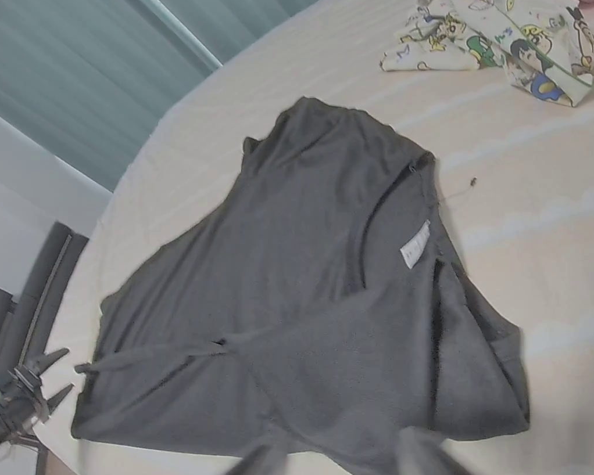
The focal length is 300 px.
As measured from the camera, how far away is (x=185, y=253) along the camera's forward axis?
413 millimetres

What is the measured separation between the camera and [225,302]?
0.300 metres

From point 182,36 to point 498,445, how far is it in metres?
1.907

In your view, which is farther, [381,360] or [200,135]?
[200,135]

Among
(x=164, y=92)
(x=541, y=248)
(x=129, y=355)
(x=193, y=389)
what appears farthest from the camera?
(x=164, y=92)

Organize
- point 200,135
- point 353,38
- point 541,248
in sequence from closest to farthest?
point 541,248
point 353,38
point 200,135

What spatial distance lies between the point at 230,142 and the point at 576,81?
519mm

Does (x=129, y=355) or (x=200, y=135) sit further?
(x=200, y=135)

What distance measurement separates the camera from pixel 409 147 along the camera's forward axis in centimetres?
24.7

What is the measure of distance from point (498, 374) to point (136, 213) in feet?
2.688

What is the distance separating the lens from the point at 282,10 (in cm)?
130.3

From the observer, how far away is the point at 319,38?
0.638 metres

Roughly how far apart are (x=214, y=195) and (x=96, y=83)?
1.883 m

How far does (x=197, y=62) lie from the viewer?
1.556 m

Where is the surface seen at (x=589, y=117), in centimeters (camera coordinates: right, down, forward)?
(22.0, -10.4, 16.4)

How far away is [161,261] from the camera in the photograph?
455 mm

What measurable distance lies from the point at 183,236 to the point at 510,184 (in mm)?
413

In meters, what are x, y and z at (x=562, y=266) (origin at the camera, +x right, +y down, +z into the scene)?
(0.153, 0.012, 0.134)

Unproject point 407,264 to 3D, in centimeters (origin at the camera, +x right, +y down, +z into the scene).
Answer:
(7.7, 1.8, 20.0)

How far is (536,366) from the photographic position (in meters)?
0.117

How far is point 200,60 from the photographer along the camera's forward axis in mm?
1541

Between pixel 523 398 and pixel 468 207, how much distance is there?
133mm

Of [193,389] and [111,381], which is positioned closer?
[193,389]
